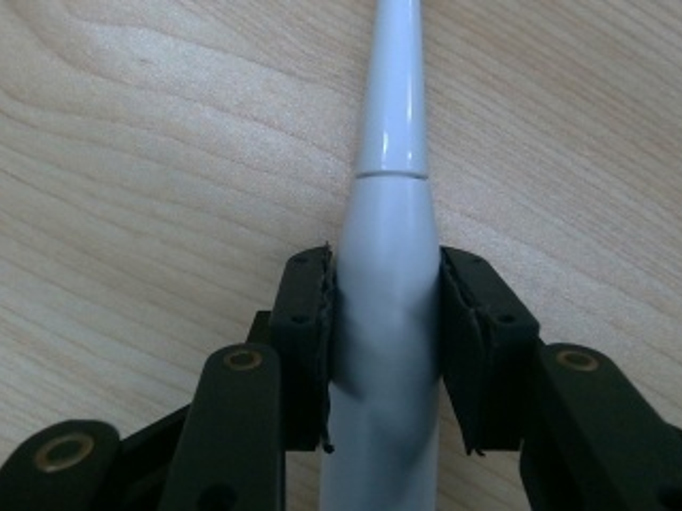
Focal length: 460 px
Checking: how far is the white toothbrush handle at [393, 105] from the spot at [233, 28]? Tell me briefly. About 5.1 cm, straight-line.
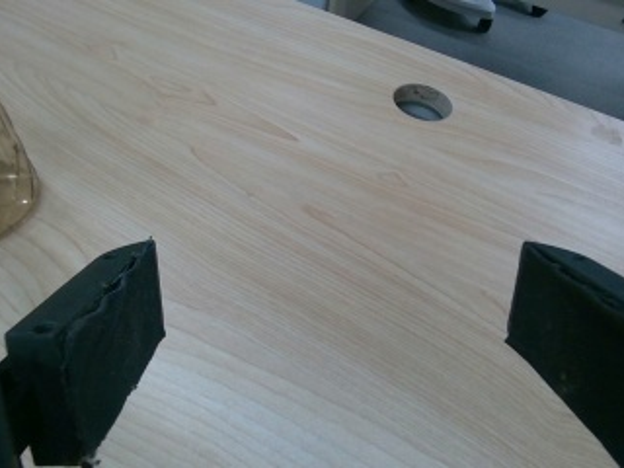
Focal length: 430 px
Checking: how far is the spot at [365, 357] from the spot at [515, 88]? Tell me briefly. About 30.0 cm, straight-line.
